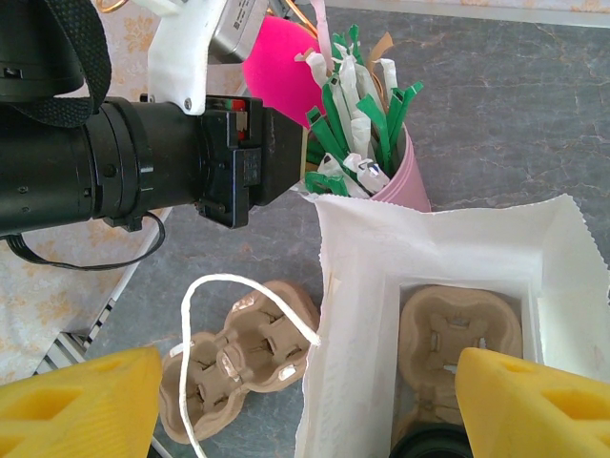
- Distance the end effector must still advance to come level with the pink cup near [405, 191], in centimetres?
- 23.9 centimetres
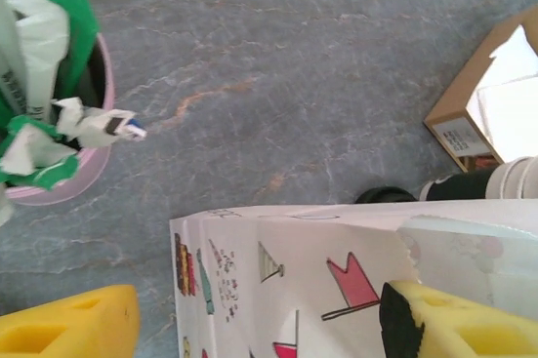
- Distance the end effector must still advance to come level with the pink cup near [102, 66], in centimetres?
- 11.6 centimetres
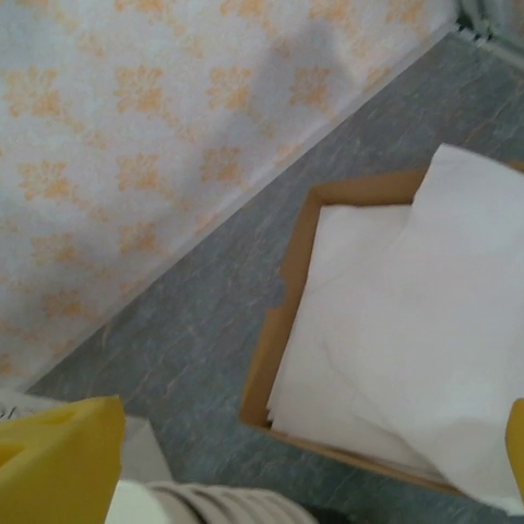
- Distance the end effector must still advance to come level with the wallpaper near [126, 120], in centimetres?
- 39.6 centimetres
